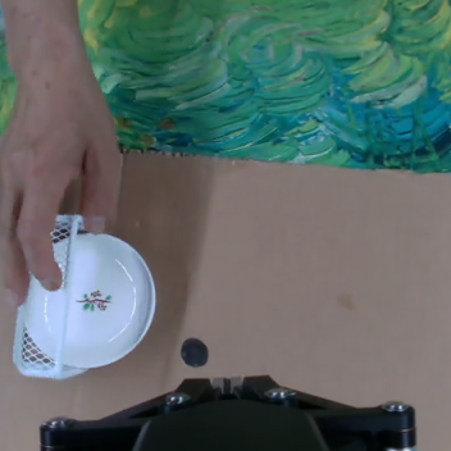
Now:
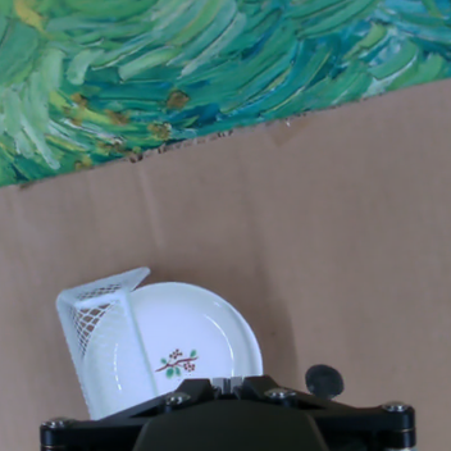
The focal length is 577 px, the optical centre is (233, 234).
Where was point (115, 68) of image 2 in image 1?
[134, 91]
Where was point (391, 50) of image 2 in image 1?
[317, 139]
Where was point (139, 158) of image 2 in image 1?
[126, 152]
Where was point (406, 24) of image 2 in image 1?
[332, 126]
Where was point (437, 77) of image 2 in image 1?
[342, 165]
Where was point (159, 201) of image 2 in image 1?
[128, 185]
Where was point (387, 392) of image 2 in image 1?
[238, 377]
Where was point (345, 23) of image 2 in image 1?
[293, 112]
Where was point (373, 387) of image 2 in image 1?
[229, 369]
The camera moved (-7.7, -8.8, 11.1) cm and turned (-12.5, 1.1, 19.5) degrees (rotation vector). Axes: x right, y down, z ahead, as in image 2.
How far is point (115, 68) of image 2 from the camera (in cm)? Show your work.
In image 1: (134, 91)
Lens distortion: small
With the camera's turn undone = (134, 91) rotated by (12.5, -1.1, -19.5) degrees = (47, -3)
Parallax in y = -3 - 68 = -71 px
Pixels from centre = -3 - 234 = -237 px
Depth = (focal length * move down - pixels from centre * move ahead) / parallax = (577 * (-8.8) - (-237) * 11.1) / (-71) = (-5077.6 - (-2630.7)) / (-71) = -2446.9 / (-71) = 34.5 cm
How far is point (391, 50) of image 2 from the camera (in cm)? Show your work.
In image 1: (317, 139)
Lens distortion: small
With the camera's turn undone = (317, 139) rotated by (12.5, -1.1, -19.5) degrees = (250, -17)
Parallax in x = 250 - 391 = -141 px
Pixels from centre = 250 - 233 = 17 px
Depth = (focal length * move right - pixels from centre * move ahead) / parallax = (577 * (-7.7) - 17 * 11.1) / (-141) = (-4442.9 - 188.7) / (-141) = -4631.6 / (-141) = 32.8 cm
